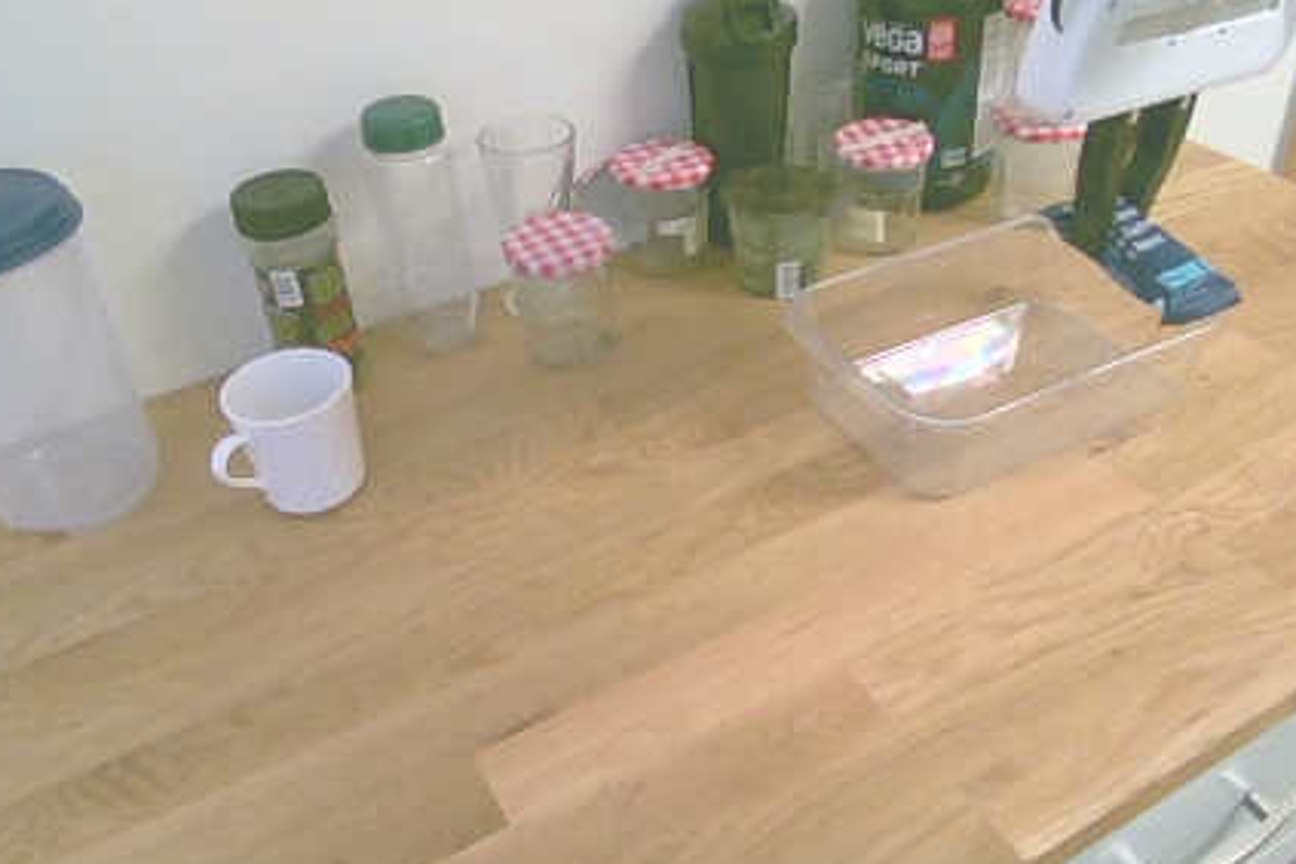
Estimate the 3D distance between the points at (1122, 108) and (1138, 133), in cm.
2.6
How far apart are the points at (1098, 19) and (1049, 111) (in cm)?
4.9
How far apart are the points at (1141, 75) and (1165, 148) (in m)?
0.078
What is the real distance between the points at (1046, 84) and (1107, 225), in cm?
12.7
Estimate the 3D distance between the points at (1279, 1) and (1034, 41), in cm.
17.1
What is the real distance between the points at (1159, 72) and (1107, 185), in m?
0.070
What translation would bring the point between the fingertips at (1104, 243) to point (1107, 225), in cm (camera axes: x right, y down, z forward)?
-0.9, -0.7, -2.8
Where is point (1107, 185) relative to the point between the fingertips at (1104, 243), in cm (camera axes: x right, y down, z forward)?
-1.5, -2.7, -4.5
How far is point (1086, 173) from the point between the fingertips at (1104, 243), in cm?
5.6
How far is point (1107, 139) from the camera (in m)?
0.672
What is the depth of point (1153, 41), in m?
0.623
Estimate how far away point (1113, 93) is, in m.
0.627
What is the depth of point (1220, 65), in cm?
66.8
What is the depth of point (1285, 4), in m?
0.671
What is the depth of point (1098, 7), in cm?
58.5
